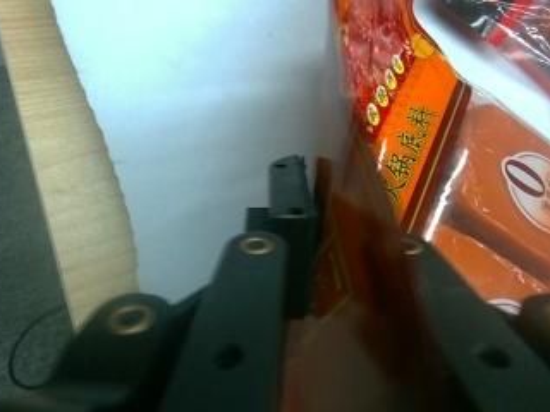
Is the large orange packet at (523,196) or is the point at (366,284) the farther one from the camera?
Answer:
the large orange packet at (523,196)
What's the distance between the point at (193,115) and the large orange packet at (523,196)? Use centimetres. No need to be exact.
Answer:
approx. 12 centimetres
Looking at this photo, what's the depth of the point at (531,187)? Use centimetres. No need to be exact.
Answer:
approx. 14 centimetres
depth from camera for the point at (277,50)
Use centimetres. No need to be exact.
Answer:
approx. 15 centimetres
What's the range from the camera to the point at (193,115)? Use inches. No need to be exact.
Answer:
approx. 5 inches
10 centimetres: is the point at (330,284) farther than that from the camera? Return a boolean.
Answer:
false
